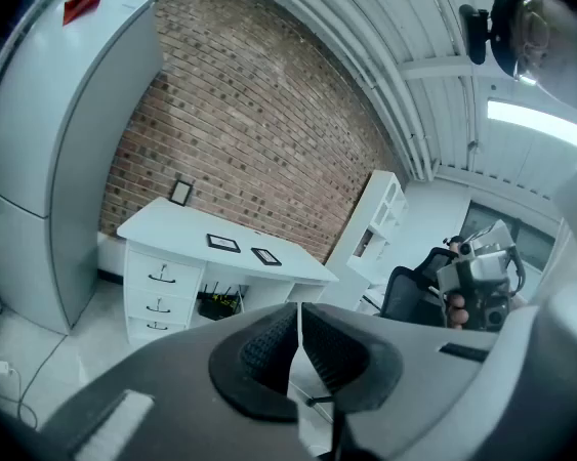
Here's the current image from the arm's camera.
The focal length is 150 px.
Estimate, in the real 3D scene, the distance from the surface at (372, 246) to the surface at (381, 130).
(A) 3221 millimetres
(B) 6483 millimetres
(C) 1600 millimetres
(C)
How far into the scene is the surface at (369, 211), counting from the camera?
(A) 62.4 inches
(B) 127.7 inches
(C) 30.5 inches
(A)
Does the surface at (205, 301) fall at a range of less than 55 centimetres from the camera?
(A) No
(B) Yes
(A)
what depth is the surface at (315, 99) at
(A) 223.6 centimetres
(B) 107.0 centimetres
(B)
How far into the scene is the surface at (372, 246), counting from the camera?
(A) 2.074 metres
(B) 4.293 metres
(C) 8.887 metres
(A)
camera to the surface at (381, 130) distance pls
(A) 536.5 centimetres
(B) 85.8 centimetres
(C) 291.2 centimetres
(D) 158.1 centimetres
(D)
